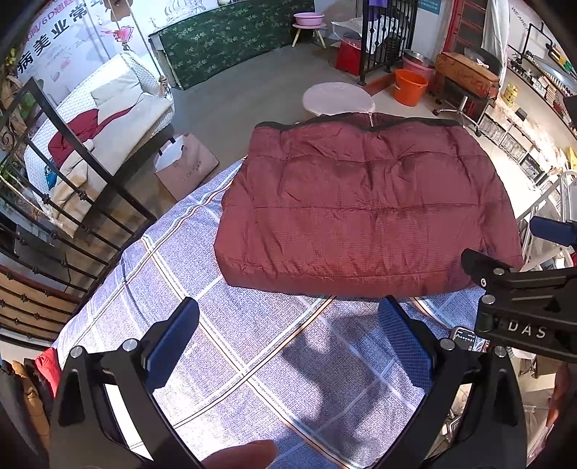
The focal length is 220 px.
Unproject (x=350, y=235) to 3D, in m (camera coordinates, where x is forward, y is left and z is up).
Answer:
(0.258, -0.074, -0.001)

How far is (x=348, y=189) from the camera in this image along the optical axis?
0.278m

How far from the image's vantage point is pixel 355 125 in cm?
31.8

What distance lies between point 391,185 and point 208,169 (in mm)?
1038

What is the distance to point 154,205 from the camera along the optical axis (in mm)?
1100

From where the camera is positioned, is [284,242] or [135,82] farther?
[135,82]

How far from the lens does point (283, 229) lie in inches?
11.23

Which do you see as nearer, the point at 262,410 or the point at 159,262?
the point at 262,410

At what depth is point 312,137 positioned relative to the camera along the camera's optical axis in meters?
0.317

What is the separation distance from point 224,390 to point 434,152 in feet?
1.594

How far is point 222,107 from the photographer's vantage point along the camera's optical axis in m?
1.364

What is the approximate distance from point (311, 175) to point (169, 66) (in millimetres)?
2029

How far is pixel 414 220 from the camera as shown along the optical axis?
0.778ft

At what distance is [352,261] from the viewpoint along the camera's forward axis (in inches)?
9.86

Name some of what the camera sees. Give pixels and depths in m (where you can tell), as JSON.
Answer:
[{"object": "blue-and-white checked cloth", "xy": [231, 339], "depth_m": 0.318}, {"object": "black railing", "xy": [72, 188]}, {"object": "dark red quilted padded garment", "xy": [364, 206], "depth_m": 0.266}, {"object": "paper bag", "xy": [186, 166], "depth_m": 1.017}]

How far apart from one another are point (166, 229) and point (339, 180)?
1.186ft

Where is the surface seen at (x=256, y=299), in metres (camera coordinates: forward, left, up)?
(0.342, 0.051, -0.105)
